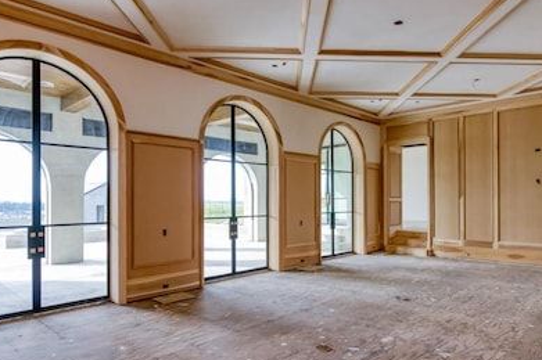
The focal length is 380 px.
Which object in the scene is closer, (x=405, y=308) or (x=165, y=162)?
(x=405, y=308)

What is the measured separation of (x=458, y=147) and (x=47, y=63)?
25.8 ft

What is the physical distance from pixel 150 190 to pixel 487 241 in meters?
6.97

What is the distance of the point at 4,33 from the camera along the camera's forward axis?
15.0 ft

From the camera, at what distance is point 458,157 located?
8476 mm

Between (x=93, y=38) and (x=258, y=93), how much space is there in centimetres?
281

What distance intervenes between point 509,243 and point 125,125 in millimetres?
7625

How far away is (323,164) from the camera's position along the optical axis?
9088 millimetres

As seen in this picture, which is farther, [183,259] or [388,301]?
[183,259]

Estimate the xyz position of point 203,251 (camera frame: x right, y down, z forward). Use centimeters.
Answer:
(-105, 116, 624)

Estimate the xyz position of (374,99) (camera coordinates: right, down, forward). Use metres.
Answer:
(2.25, -1.71, 8.05)

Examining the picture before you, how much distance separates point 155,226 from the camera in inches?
223

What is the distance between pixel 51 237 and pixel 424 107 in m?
7.74

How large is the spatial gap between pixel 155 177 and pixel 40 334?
2343 mm

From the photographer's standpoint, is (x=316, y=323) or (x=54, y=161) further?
(x=54, y=161)

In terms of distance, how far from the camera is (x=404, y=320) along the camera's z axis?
13.5 feet

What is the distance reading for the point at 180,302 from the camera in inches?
206

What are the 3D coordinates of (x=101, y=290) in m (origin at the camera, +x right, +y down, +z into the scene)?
(-2.33, 1.56, 5.59)

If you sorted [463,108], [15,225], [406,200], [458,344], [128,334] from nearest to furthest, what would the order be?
1. [458,344]
2. [128,334]
3. [15,225]
4. [463,108]
5. [406,200]

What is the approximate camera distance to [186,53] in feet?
18.9

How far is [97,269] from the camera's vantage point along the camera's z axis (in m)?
6.59

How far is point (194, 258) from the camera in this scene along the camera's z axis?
19.9 feet

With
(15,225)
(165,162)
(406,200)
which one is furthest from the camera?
(406,200)
